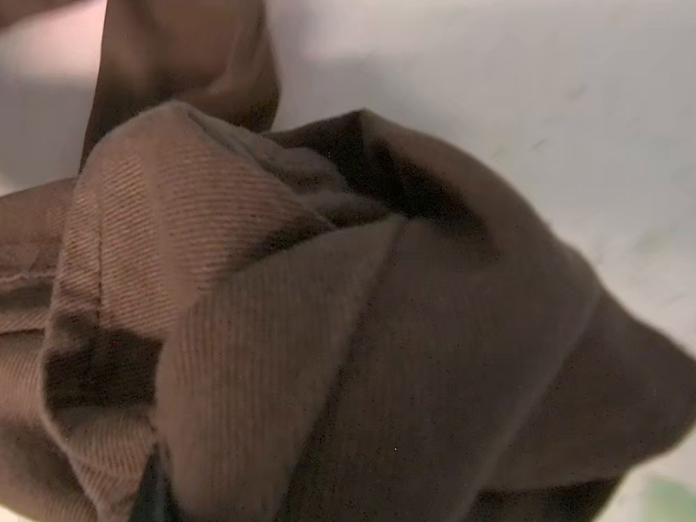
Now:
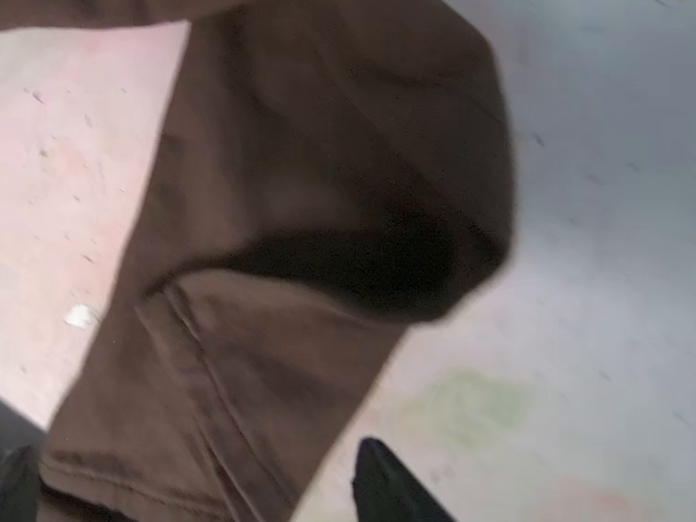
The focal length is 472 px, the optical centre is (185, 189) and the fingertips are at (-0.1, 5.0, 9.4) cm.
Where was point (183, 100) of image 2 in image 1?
[109, 36]
